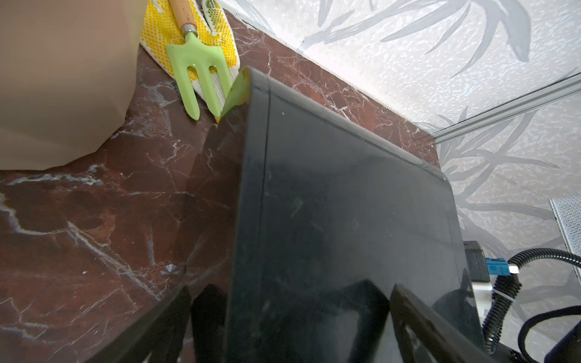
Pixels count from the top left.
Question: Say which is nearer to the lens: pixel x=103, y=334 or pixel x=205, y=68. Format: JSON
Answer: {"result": "pixel x=103, y=334"}

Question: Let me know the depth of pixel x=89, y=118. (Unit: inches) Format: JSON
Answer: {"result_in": 5.4}

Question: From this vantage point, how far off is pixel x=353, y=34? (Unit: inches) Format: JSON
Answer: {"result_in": 16.0}

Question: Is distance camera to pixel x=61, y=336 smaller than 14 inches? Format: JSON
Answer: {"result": true}

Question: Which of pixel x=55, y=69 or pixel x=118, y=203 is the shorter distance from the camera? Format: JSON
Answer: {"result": "pixel x=55, y=69"}

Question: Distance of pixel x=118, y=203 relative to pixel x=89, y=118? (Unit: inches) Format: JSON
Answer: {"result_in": 3.5}

